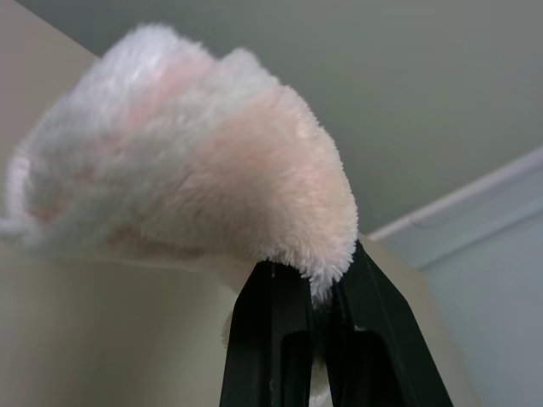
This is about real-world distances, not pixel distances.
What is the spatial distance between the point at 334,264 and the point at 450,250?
93.2 centimetres

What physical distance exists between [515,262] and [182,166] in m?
0.93

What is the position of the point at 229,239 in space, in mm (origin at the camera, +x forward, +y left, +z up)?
(70, 9, -8)

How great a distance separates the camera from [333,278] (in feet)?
0.22

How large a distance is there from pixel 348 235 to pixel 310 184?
14 millimetres

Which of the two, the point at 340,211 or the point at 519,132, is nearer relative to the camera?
the point at 340,211

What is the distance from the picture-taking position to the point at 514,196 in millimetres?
811

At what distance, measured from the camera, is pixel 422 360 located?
2.37 inches

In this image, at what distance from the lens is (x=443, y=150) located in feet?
2.60

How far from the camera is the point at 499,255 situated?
79.9 cm

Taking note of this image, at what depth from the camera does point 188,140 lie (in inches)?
2.49

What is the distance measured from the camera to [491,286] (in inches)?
31.14

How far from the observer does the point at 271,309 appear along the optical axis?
0.06 metres

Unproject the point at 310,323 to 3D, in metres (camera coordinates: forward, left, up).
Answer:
(0.061, -0.007, -0.022)

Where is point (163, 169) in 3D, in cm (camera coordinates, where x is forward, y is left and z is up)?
(6.4, 2.0, 0.6)

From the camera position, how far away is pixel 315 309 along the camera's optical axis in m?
0.07

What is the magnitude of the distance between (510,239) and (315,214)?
92.2cm

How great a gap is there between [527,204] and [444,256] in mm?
224

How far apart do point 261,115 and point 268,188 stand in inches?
0.59

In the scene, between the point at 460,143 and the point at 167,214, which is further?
the point at 460,143

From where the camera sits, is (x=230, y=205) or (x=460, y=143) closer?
(x=230, y=205)
